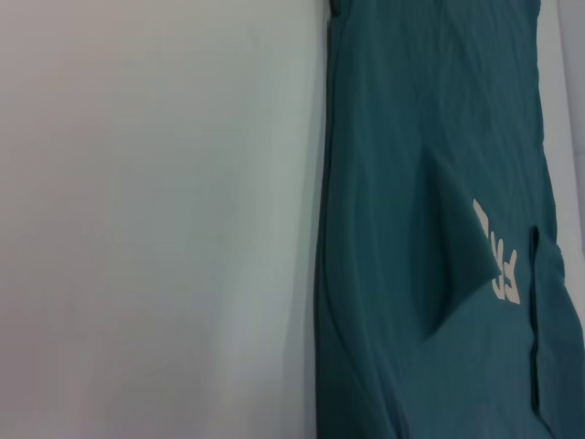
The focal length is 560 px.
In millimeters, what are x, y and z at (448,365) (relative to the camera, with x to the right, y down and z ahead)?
(90, 79, 311)

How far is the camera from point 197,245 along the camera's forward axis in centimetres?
16.1

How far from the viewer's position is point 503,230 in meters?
0.46

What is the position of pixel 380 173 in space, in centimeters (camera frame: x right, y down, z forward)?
(4.6, -2.5, 27.1)

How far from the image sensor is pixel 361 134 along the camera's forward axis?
25.3cm

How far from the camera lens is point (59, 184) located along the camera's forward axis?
12.7 cm

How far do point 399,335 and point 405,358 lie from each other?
0.01 metres

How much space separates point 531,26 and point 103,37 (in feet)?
2.41

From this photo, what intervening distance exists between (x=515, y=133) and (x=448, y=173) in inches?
10.70

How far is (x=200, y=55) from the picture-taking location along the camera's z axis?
176 mm

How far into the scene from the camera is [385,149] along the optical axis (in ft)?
0.93

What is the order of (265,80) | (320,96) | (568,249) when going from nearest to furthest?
(265,80) → (320,96) → (568,249)

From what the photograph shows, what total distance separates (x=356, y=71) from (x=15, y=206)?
0.593ft

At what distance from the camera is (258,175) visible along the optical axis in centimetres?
19.2

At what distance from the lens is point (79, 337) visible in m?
0.12

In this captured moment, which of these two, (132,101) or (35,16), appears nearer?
(35,16)

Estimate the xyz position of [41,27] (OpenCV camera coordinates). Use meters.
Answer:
(-0.057, -0.045, 0.130)

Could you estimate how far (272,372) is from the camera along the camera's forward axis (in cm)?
18.1

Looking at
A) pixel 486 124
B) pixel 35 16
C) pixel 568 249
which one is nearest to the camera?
pixel 35 16

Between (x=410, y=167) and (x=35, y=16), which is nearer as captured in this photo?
(x=35, y=16)

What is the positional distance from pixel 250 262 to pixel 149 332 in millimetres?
47

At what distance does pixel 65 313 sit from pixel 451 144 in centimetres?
30.5

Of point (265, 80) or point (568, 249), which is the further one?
point (568, 249)
